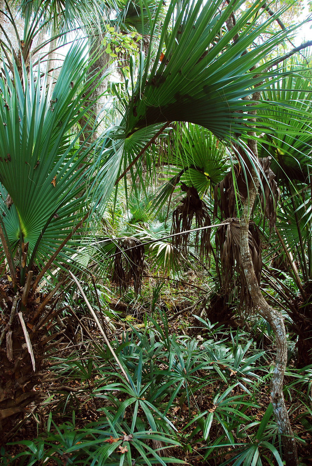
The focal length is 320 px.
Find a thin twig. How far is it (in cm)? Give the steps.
Position in the image: (99, 325)
Opposite edges: (69, 270), (129, 382)
Apparent size = sqrt((129 - 69)**2 + (382 - 270)**2) = 127 px
Actual size ~ 63.7 cm
Depth = focal length * actual size / apparent size = 320 * 63.7 / 127 = 160.5 cm
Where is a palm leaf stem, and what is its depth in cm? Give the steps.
Position in the image: (292, 265)
Opposite edges: (275, 225), (305, 299)
Apparent size = sqrt((305 - 275)**2 + (299 - 225)**2) = 80 px
Actual size ~ 64.7 cm
Depth = focal length * actual size / apparent size = 320 * 64.7 / 80 = 258.8 cm
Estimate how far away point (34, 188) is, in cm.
172.4
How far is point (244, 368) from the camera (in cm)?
212.2
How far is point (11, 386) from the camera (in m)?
1.72
